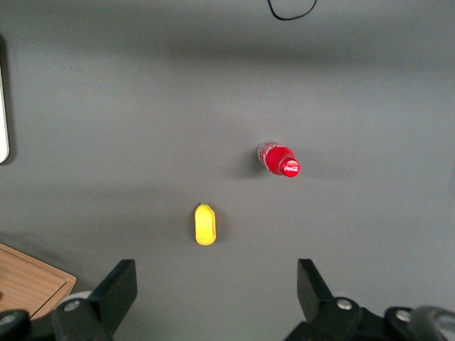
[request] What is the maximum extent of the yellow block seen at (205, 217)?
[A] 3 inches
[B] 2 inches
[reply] A
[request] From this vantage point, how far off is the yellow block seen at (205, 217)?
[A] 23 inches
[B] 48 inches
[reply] A
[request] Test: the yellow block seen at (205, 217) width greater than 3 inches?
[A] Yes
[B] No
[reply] B
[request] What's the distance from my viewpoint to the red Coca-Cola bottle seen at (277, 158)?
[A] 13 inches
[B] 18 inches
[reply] B
